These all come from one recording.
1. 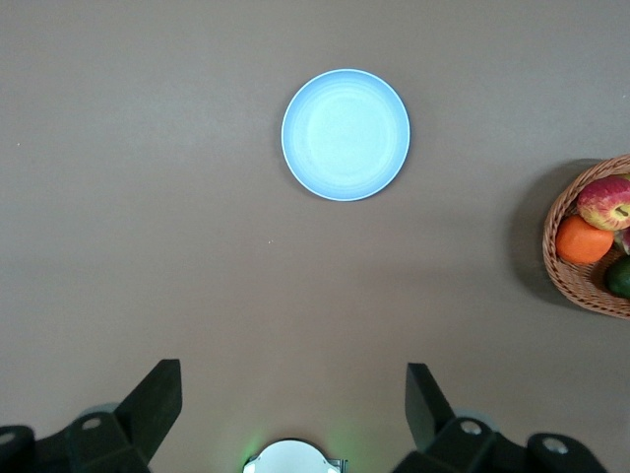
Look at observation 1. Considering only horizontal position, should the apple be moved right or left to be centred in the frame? left
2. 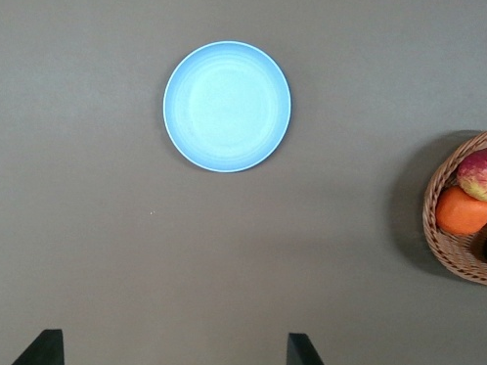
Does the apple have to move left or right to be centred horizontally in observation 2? left
